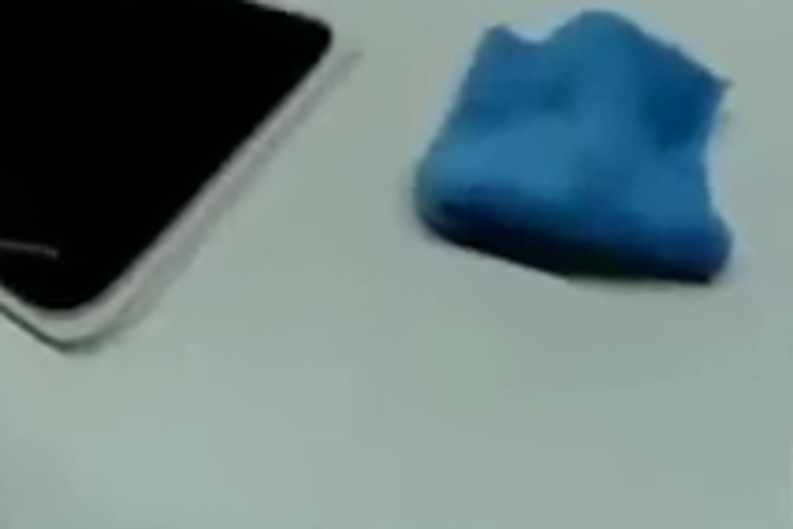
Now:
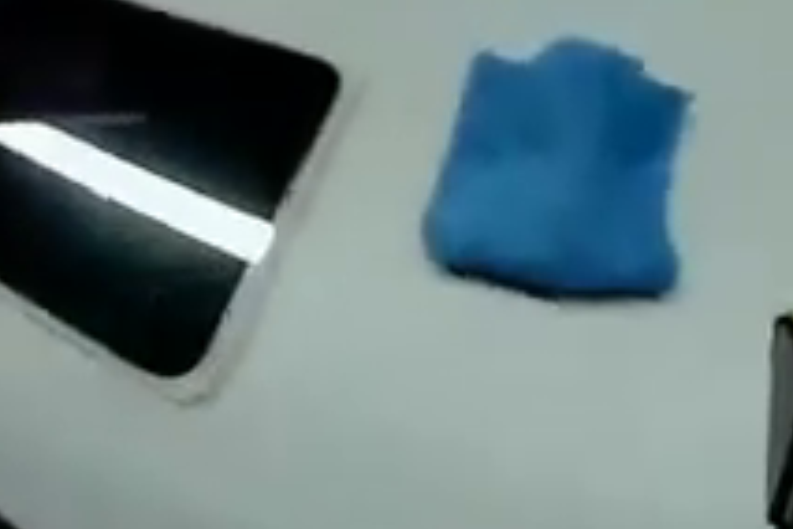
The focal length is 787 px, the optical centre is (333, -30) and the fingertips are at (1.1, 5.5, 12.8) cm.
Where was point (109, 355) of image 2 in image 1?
out of view
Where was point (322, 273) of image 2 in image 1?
[279, 220]
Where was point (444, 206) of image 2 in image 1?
[442, 155]
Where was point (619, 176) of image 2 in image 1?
[653, 152]
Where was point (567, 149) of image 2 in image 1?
[593, 109]
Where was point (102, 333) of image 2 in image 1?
out of view
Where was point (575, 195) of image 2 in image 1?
[603, 149]
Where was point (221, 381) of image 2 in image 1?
[124, 323]
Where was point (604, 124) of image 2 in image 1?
[638, 93]
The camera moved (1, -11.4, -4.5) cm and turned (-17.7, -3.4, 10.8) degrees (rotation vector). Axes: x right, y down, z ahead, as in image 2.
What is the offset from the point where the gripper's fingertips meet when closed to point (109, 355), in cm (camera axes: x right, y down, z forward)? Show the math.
Same point in image 1: out of view, so can't triangulate
Depth by eye ~ 28.4 cm
Right of the camera ~ -9.1 cm
Down from the camera ~ 15.7 cm
Offset = (right, down, depth) - fingertips = (-9.1, 15.7, 28.4) - (1.1, 5.5, 12.8) = (-10.2, 10.2, 15.6) cm
Between the fingers? no
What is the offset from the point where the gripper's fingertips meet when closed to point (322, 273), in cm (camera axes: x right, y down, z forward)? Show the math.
Same point in image 1: (279, 220)
Lens distortion: large, but it mostly cancels out here
With the camera's turn undone = (279, 220) rotated by (17.7, 3.4, -10.8) degrees = (350, -29)
Shift in y = -29 - 273 = -302 px
Pixels from centre = -29 - (-30) = 1 px
Depth = (focal length * move down - pixels from centre * move ahead) / shift = (787 * (-11.4) - 1 * (-4.5)) / (-302) = (-8971.8 - (-4.5)) / (-302) = -8967.3 / (-302) = 29.7 cm
Right of the camera ~ -0.5 cm
Down from the camera ~ 12.1 cm
Offset = (right, down, depth) - fingertips = (-0.5, 12.1, 29.7) - (1.1, 5.5, 12.8) = (-1.6, 6.6, 16.9) cm
Between the fingers? no
